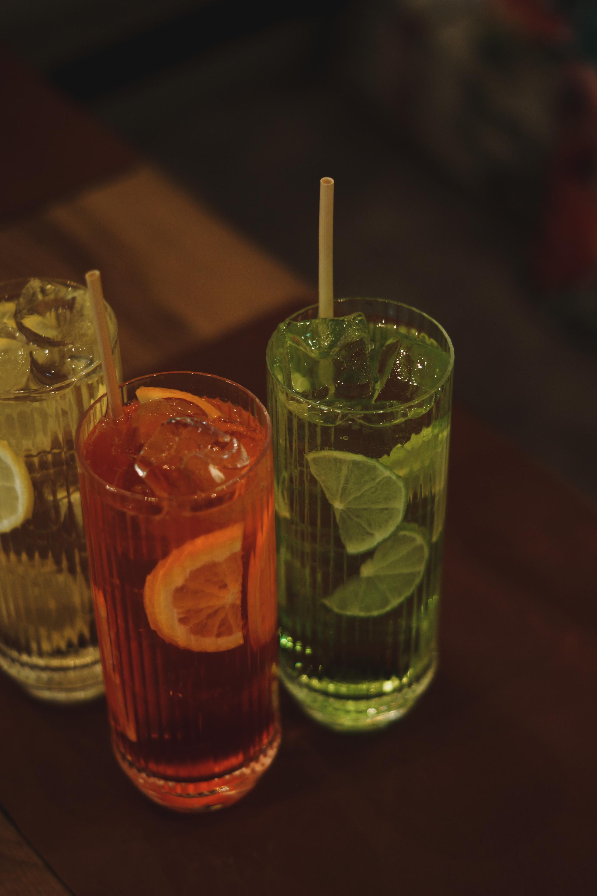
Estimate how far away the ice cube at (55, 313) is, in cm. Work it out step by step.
Edge pixels: (13, 316), (92, 316)
True size ≈ 2.8 cm
Size in the image = 92 − 13 = 79 px
Focal length ≈ 1860 px
Depth = focal length × true size ÷ size in the image = 1860 × 2.8 ÷ 79 = 65.9 cm
